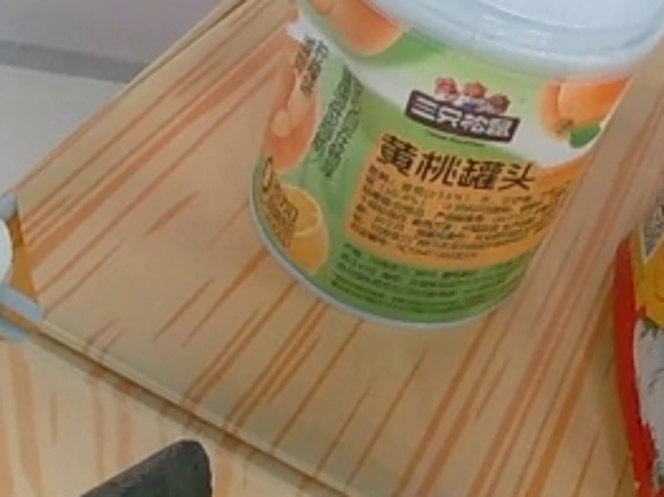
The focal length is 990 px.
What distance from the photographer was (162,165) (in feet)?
0.827

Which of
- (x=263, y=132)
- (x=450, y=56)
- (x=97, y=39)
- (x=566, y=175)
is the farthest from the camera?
(x=97, y=39)

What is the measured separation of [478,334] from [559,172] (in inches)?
1.97

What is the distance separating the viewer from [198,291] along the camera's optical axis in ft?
0.750

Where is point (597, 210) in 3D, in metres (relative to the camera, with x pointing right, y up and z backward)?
(0.076, 0.011, -0.277)

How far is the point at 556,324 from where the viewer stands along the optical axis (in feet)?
0.806

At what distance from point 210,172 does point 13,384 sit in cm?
6.8

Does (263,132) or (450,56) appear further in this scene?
(263,132)

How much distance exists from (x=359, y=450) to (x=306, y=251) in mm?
50

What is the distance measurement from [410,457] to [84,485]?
0.312 ft

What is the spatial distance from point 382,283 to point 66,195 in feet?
0.244

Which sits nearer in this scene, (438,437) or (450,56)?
(450,56)

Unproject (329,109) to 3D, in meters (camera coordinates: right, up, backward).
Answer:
(0.000, 0.028, -0.209)

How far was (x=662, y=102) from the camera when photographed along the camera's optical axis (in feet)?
1.041

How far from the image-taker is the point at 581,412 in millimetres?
228

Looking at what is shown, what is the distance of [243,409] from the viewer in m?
0.208

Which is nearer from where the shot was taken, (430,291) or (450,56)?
(450,56)

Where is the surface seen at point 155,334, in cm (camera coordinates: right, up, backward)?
(-3.7, -1.9, -21.7)

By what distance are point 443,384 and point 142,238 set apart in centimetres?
7.6

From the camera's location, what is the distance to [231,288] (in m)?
0.231

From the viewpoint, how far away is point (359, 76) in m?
0.197

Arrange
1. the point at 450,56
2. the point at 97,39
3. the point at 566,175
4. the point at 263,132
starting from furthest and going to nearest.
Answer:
1. the point at 97,39
2. the point at 263,132
3. the point at 566,175
4. the point at 450,56

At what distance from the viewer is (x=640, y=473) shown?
0.210 metres
